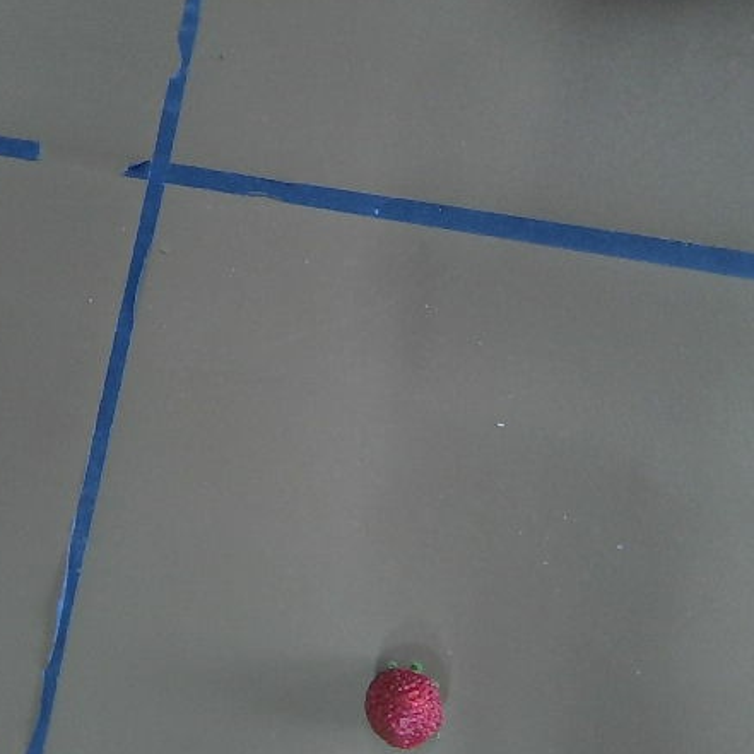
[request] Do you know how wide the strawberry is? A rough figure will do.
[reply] Around 3 centimeters
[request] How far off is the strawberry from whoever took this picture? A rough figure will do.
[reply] Around 32 centimeters
